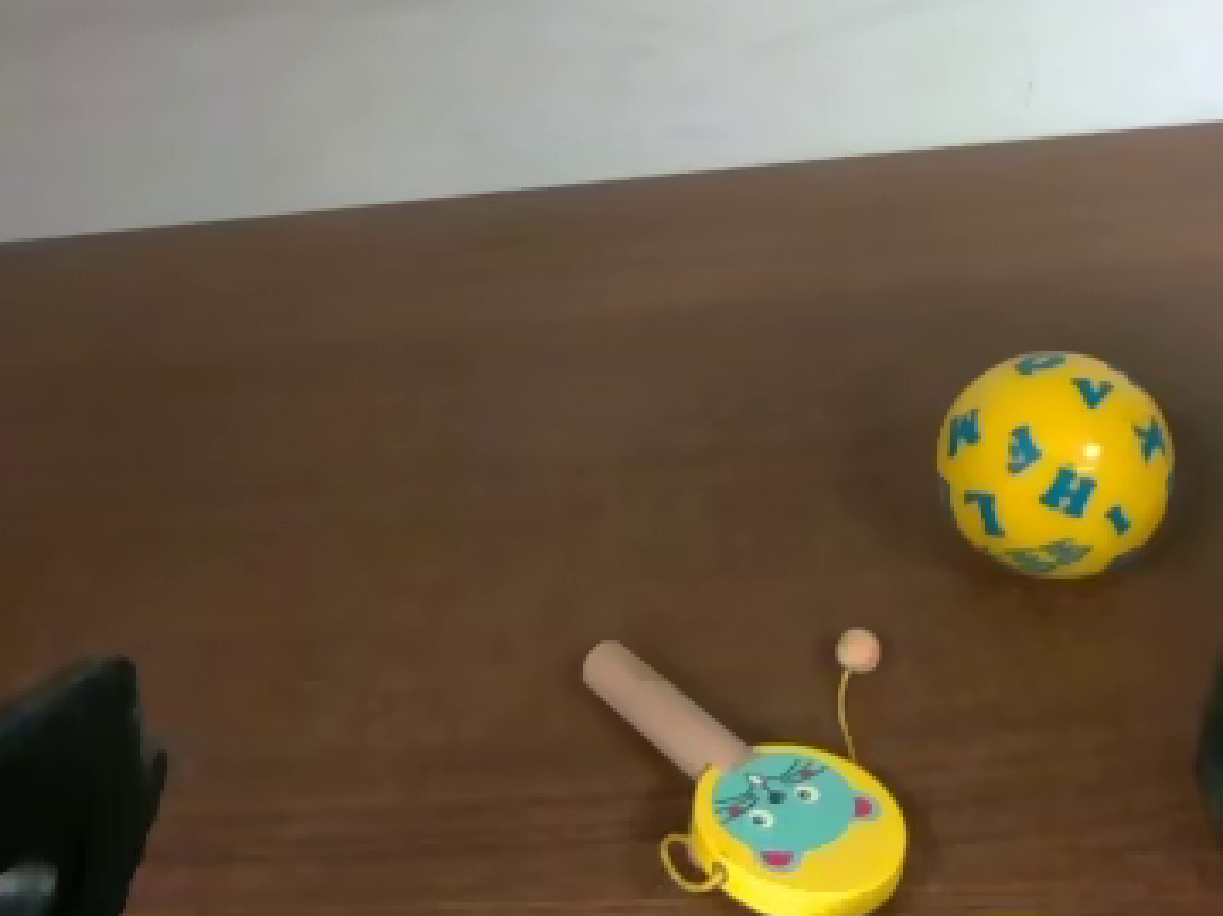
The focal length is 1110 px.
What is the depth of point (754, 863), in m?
0.245
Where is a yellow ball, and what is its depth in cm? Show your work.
Pixel: (1050, 454)
Opposite edges: (938, 464), (1173, 464)
Size in pixels = 1173 - 938 = 235 px
Real size ≈ 6.7 cm
Depth = focal length × real size / size in pixels = 1110 × 6.7 / 235 = 31.6 cm
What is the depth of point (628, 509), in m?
0.394
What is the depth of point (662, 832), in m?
0.281
